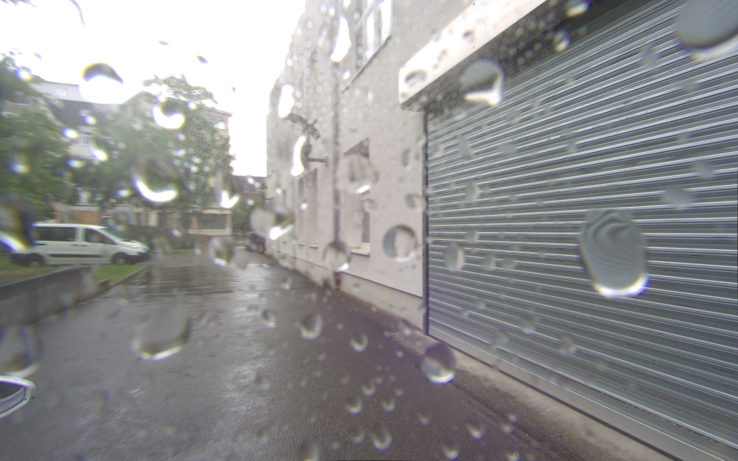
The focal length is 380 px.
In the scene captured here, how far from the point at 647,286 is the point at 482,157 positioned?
217 cm

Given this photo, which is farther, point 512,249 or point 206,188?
point 206,188

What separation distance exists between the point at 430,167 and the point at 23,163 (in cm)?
851

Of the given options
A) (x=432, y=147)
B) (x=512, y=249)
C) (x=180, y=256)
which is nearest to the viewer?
(x=512, y=249)

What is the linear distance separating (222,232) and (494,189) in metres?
65.0

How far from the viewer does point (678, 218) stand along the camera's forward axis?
2.47m

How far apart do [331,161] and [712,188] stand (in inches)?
322

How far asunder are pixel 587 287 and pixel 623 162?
97 centimetres

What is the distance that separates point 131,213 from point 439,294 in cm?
6586

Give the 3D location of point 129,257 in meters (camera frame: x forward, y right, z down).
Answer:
(16.51, -10.52, 0.83)

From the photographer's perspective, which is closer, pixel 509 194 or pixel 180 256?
pixel 509 194

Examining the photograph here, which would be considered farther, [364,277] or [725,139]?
[364,277]

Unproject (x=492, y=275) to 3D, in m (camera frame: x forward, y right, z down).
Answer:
(4.20, 1.37, 0.40)

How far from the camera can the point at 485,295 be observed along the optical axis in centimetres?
429

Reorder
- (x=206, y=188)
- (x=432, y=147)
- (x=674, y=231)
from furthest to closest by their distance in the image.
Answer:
(x=206, y=188) > (x=432, y=147) > (x=674, y=231)

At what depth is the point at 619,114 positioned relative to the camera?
281 cm

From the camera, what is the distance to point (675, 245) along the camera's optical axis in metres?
2.50

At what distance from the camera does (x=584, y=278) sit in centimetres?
310

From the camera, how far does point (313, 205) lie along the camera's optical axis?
12.3 meters

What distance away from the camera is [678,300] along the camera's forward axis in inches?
97.3

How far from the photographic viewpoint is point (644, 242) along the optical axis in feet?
8.81

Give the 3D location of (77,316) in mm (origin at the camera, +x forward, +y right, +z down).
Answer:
(6852, -5294, 1385)

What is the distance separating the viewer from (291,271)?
556 inches
